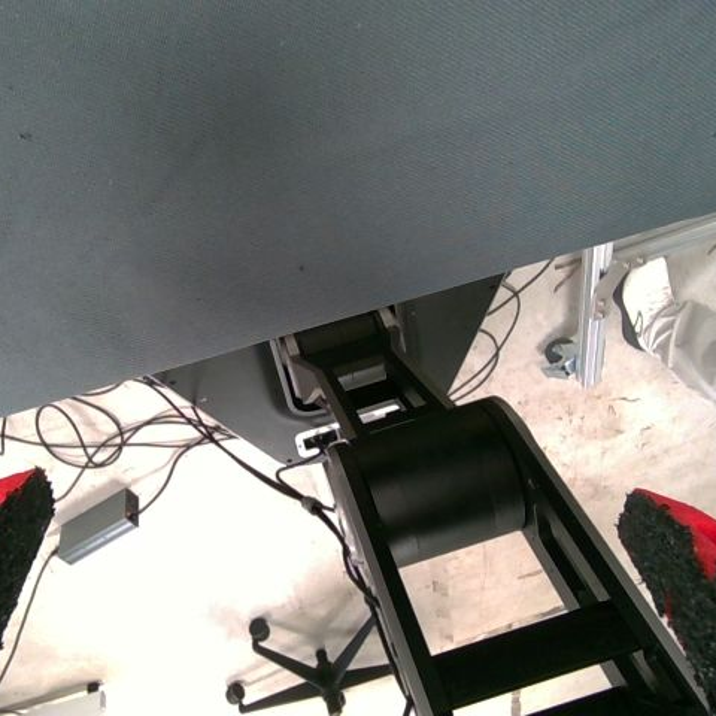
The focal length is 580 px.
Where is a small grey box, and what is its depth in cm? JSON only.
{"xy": [106, 521], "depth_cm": 137.9}
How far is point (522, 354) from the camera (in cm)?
138.2
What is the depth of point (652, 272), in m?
1.243
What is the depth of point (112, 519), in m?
1.373
